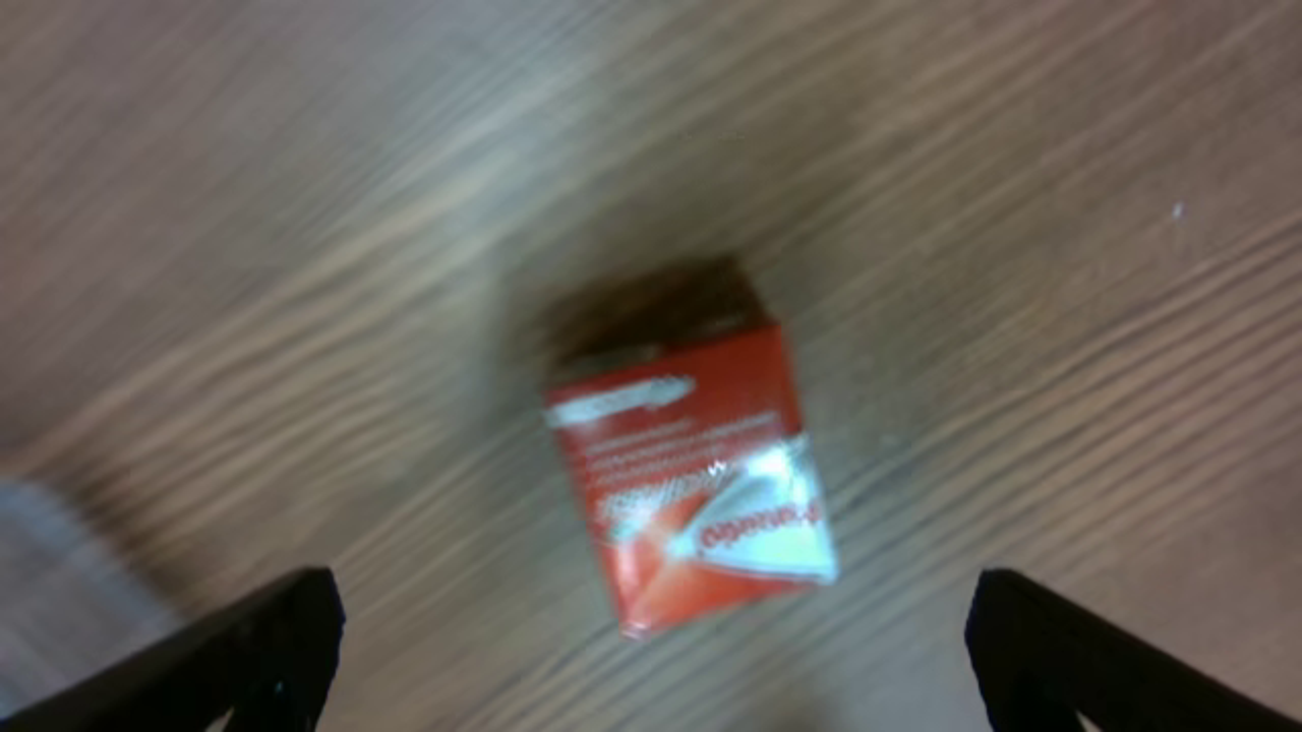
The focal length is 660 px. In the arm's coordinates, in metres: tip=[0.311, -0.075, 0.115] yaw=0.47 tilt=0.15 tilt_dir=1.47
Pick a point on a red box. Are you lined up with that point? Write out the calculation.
Red box: pixel (680, 430)
Where the gripper would land: (619, 386)
Gap right in the image ≈ 0.017 m
Gap up in the image ≈ -0.013 m
Image right, in the arm's axes = (cos(yaw), sin(yaw)) = (cos(0.47), sin(0.47)) = (0.892, 0.453)
Image up, in the arm's axes = (-sin(yaw), cos(yaw)) = (-0.453, 0.892)
Move = gap right · image right + gap up · image up = 0.017 · (0.892, 0.453) + (-0.013) · (-0.453, 0.892) = (0.021, -0.004) m
Target = tip + move = (0.311, -0.075) + (0.021, -0.004) = (0.332, -0.079) m
Length of the move = √(0.021² + (-0.004)²) = 0.021 m
Lined up (within 0.02 m)? 0.021 ≥ 0.02, so no
